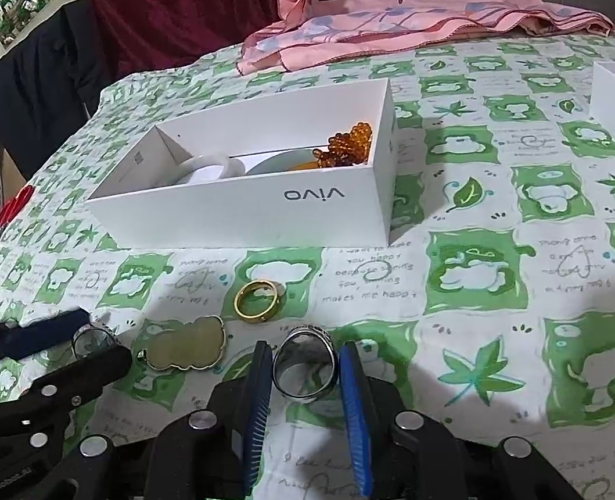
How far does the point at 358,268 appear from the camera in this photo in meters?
0.159

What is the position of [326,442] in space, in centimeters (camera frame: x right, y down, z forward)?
(0.7, 6.6, 11.0)

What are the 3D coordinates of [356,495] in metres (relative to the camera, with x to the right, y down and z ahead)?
(0.016, 0.079, 0.094)

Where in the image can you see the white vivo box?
[250, 207]

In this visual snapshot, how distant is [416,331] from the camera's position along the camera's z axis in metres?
0.128

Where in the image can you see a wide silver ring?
(305, 368)

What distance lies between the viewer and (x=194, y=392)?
0.138 meters

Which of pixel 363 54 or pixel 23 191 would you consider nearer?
pixel 363 54

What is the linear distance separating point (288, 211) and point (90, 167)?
351 mm

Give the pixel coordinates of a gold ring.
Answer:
[256, 300]

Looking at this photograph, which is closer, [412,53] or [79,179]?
[412,53]

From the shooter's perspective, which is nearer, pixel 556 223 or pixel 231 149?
pixel 556 223

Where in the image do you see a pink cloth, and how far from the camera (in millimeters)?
(400,24), 366 millimeters

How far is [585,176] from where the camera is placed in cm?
15.2

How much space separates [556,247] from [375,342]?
0.093 meters

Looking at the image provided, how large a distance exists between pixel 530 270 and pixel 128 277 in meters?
0.219

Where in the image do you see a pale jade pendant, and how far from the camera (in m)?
(187, 344), 0.156 m

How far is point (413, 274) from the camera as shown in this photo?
146 mm

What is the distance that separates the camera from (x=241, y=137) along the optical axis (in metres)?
0.247

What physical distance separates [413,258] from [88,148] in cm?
49.7

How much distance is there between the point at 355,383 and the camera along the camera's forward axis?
9.4cm

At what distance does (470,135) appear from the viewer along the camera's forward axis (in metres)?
0.203
